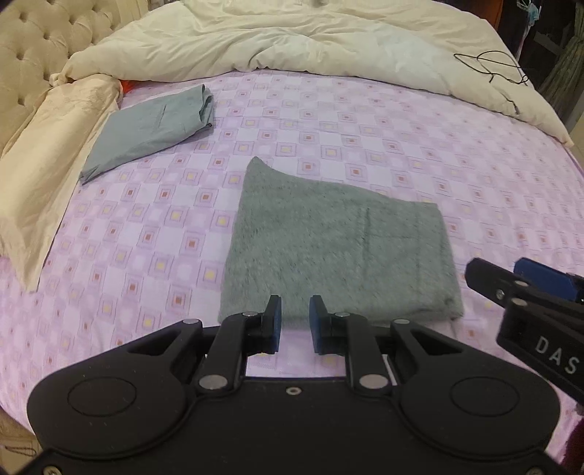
the spot at <467, 192> depth (m): 0.36
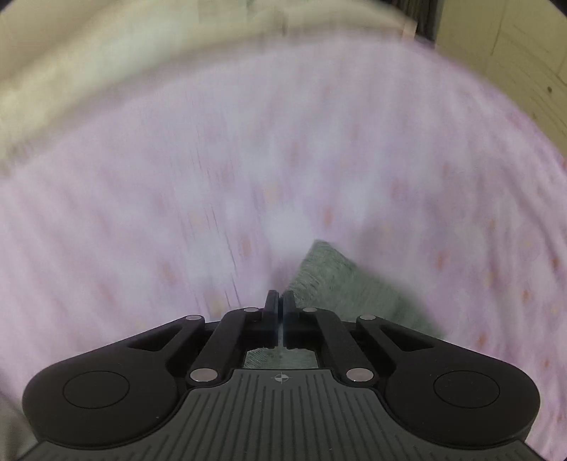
the spot at <368, 118> depth (m): 0.32
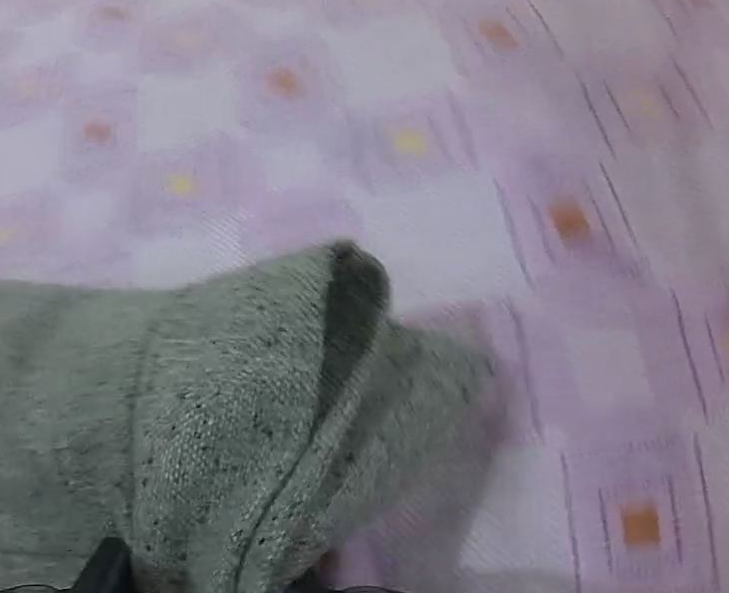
the spot at <392, 415> depth (m): 0.14
